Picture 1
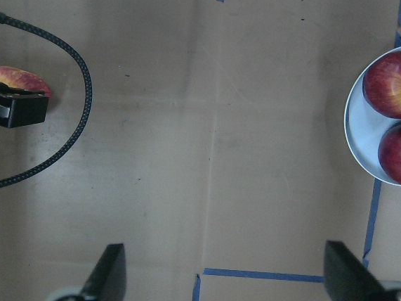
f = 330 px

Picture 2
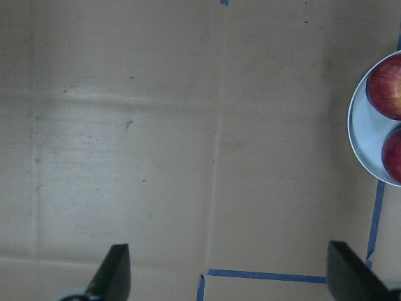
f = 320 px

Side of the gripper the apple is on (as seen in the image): right
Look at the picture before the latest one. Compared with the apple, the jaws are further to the left in the image.
